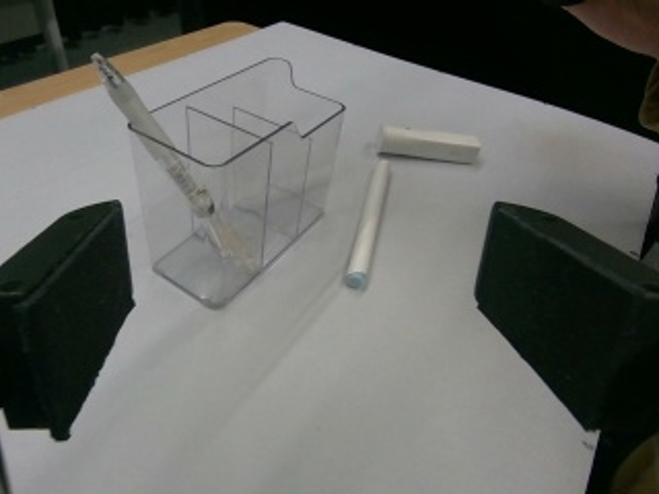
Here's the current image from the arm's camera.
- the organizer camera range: 22.0 cm
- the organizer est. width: 14.4 cm
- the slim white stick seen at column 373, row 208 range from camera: 33.3 cm
